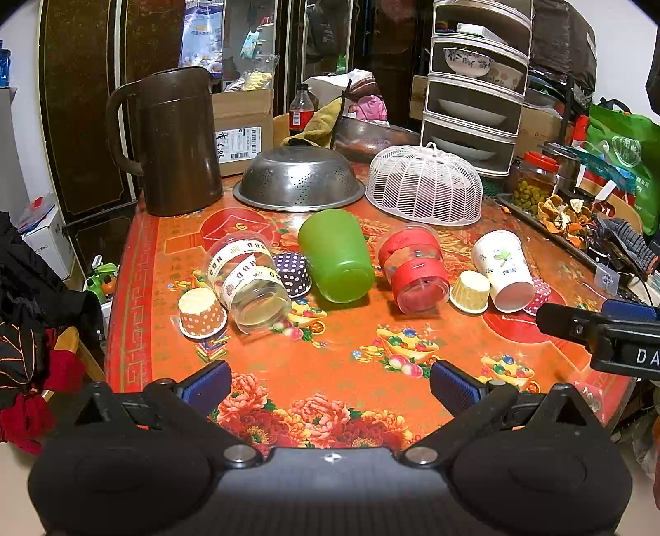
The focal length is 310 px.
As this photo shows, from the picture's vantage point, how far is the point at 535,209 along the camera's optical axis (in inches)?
20.91

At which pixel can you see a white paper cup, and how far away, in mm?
(504, 270), 297 mm

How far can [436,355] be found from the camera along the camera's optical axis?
272 millimetres

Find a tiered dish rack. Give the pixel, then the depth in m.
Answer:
(474, 85), 0.471 m

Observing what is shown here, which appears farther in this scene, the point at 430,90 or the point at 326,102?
the point at 326,102

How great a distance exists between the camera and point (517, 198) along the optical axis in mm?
557

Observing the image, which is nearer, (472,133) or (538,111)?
(472,133)

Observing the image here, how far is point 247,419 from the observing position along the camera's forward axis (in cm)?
21.4

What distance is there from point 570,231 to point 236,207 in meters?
0.639

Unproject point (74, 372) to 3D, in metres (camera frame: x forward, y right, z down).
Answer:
(0.595, -0.696, 0.225)

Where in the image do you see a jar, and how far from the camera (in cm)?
(536,182), 51.1 cm

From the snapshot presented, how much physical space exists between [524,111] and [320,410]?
3.655ft

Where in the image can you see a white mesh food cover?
[425, 186]

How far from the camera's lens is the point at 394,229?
428 millimetres

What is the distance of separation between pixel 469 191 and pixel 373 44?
1.024 meters

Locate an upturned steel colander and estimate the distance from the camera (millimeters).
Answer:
(299, 179), 490 millimeters

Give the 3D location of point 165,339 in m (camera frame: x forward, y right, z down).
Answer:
(0.268, -0.161, 0.049)

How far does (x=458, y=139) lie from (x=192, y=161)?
557mm

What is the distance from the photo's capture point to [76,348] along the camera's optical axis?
0.637m

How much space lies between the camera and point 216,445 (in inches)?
2.40

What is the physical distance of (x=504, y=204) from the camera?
1.887 ft

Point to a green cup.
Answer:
[335,256]

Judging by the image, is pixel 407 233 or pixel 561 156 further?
pixel 561 156
